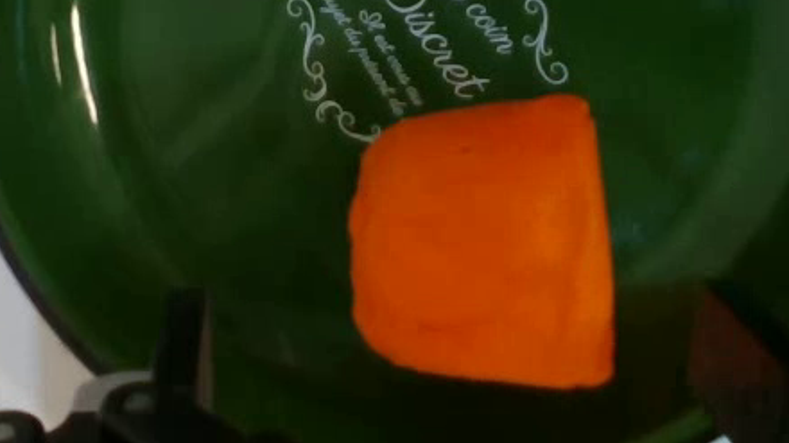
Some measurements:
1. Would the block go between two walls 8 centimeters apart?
yes
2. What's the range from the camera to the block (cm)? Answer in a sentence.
The camera is separated from the block by 20.9 centimeters.
